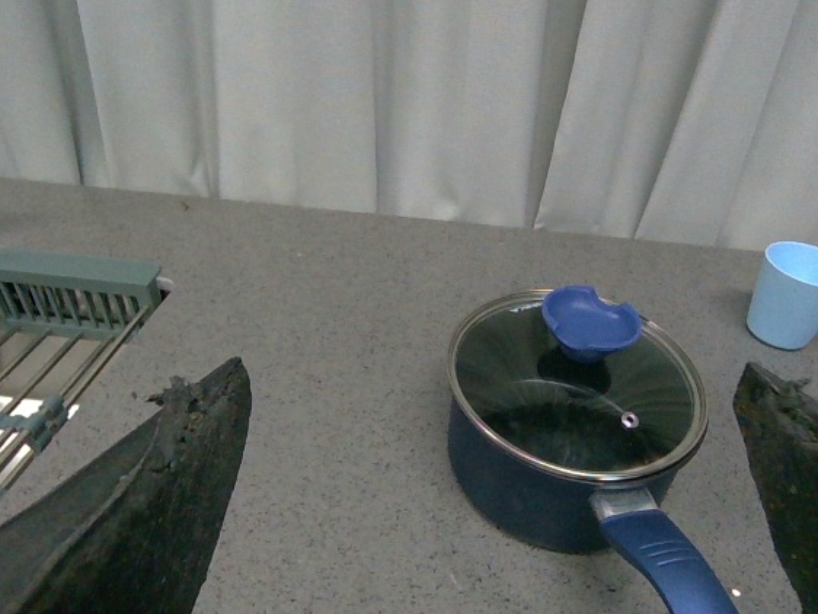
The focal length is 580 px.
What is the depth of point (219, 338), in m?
0.524
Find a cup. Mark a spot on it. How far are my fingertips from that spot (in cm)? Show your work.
Where the fingertips would meet: pixel (493, 379), depth ≈ 10.2 cm
Cup: pixel (805, 280), depth ≈ 56.1 cm
Ahead = object depth − fingertip depth = 56.1 − 10.2 = 45.9 cm
Right of the fingertips ≈ 35.1 cm
Down from the fingertips ≈ -1.3 cm
Straight-line distance = √(ahead² + right² + down²) = √(45.9² + 35.1² + (-1.3)²) = 57.8 cm
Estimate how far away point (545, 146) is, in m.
0.666
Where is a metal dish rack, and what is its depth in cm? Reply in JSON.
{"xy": [51, 315], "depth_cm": 63.0}
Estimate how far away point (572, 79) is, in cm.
59.5
